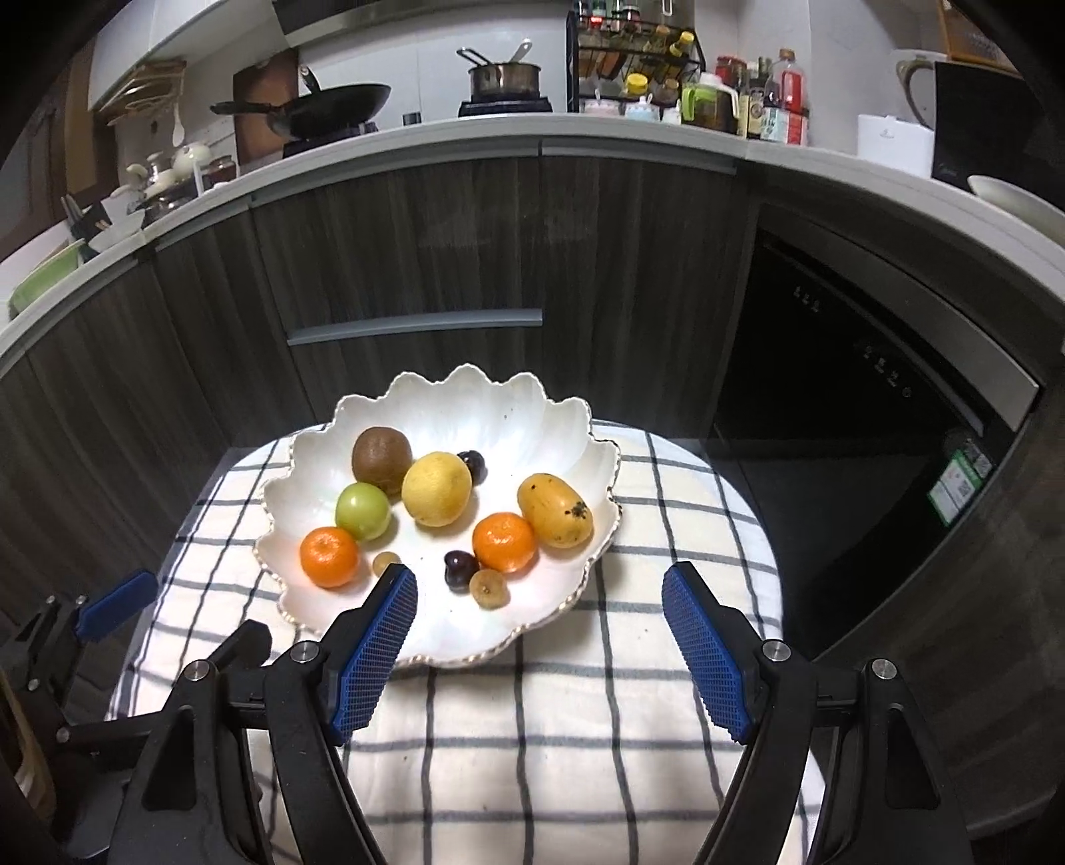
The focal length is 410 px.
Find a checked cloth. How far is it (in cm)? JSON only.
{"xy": [578, 749], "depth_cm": 20.9}
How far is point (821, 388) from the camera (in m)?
0.482
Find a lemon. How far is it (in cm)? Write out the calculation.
Location: (438, 484)
Edges: (406, 509), (467, 469)
Size in pixels = √((467 - 406)² + (509 - 469)²) = 73 px
Actual size ≈ 5.7 cm
Depth = focal length · actual size / size in pixels = 410 · 5.7 / 73 = 32.0 cm
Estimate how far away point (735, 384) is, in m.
0.778
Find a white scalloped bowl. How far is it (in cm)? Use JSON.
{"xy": [523, 434], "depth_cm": 38.2}
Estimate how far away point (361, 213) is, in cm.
61.5
